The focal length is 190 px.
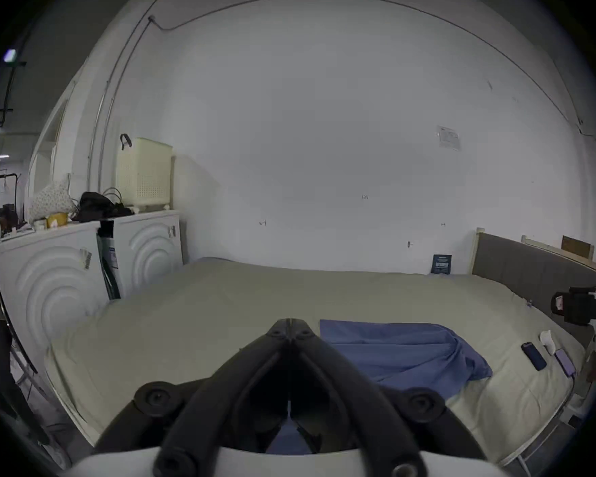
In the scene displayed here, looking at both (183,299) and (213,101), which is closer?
(183,299)

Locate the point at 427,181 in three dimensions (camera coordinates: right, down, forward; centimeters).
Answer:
(86.6, -38.2, 106.5)

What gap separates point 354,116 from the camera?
1046mm

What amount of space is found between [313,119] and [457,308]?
4.300ft

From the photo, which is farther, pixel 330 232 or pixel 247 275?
pixel 330 232

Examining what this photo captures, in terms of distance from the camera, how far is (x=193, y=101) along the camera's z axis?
3.684 feet

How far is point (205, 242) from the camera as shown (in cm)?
130.9

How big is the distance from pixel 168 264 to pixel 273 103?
4.201 feet

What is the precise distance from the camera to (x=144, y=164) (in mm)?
911

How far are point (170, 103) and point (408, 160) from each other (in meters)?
1.938

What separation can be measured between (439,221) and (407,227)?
10.35 inches

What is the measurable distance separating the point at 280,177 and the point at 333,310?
33.57 inches

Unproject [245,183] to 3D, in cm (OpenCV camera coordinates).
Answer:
(-34.1, -36.0, 120.1)

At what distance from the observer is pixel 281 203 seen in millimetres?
1198

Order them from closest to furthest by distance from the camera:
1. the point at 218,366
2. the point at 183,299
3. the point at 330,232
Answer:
the point at 218,366, the point at 183,299, the point at 330,232

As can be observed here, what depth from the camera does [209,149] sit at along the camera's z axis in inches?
46.62

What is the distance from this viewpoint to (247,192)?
1211mm

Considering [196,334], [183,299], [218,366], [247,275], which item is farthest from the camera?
[247,275]

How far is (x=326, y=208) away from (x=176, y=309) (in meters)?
0.966

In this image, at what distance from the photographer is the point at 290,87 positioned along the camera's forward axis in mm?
1047

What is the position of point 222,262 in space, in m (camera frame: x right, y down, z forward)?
(-0.494, 0.158, 1.182)

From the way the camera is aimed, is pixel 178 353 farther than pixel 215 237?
No

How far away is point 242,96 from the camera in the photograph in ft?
3.565
